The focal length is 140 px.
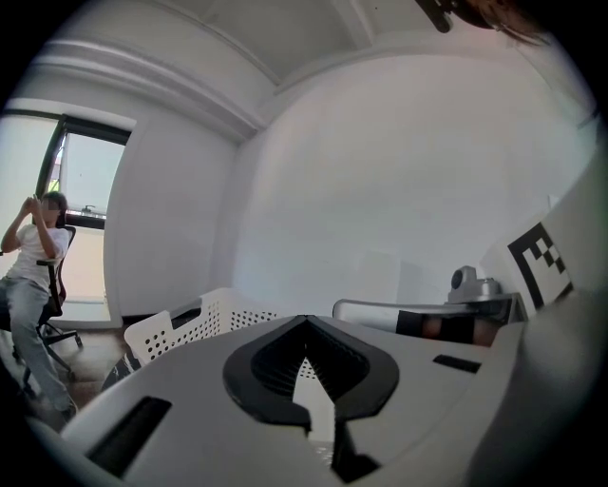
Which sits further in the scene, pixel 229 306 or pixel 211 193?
pixel 211 193

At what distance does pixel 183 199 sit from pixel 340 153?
4.446ft

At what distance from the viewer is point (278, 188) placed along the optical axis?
0.876 meters

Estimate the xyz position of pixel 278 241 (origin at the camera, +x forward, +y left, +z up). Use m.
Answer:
(0.830, 0.154, 0.015)

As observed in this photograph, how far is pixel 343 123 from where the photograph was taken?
647 mm

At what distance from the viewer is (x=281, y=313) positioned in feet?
1.024

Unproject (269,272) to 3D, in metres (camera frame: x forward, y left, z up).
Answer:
(0.854, 0.219, -0.176)

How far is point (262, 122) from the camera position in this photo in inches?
39.68

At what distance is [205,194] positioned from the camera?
3.967 ft

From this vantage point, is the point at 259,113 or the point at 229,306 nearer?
the point at 229,306

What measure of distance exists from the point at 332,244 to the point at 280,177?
0.570 meters

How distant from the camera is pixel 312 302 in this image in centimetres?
66.9

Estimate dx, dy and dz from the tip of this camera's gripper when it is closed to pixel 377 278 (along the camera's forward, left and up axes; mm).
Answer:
(408, -275, -82)

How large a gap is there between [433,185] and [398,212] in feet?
0.587

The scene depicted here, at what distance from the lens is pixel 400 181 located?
0.490 m

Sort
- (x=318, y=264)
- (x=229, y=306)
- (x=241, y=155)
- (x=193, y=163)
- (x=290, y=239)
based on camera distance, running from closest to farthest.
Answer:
1. (x=229, y=306)
2. (x=318, y=264)
3. (x=290, y=239)
4. (x=193, y=163)
5. (x=241, y=155)

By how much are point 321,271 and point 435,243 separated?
481 mm

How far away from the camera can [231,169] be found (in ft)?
4.384

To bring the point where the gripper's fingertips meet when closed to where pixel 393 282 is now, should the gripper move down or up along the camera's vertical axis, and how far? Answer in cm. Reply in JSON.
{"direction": "down", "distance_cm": 9.5}

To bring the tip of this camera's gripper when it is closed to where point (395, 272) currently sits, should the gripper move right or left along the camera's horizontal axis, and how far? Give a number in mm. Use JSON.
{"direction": "right", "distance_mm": 334}

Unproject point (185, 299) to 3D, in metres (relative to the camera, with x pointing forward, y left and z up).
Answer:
(1.193, 1.250, -0.581)

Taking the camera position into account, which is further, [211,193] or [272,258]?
[211,193]

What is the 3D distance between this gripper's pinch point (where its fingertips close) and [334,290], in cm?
53.9

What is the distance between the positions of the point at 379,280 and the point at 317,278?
0.905 ft

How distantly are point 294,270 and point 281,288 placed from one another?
0.456ft

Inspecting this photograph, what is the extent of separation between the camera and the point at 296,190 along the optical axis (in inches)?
30.97

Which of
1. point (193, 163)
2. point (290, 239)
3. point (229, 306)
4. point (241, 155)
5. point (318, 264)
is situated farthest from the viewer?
point (241, 155)
